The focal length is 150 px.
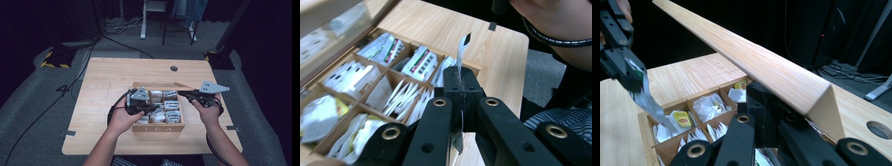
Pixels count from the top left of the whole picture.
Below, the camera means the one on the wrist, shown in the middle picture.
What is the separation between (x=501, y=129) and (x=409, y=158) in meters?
0.036

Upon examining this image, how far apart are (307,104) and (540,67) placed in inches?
59.37

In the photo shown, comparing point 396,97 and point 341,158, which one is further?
point 396,97

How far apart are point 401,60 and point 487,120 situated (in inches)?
9.15

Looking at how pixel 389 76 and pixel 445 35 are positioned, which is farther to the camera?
pixel 445 35

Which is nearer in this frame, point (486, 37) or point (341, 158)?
point (341, 158)

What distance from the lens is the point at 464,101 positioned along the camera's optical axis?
0.086 m

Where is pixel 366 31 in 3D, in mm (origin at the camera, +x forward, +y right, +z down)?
(268, -144, -93)

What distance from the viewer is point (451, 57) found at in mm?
265

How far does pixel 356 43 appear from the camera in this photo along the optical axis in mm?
260

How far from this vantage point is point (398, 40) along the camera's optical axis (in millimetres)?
280

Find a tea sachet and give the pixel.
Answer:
(459, 54)

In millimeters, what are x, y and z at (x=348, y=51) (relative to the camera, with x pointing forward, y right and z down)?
(250, -164, -54)

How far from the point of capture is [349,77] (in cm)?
23.9

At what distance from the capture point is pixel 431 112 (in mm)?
69

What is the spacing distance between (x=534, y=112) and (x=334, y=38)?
0.461m

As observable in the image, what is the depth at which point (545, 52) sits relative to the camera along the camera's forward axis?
1.107 metres

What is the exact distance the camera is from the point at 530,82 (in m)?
1.205
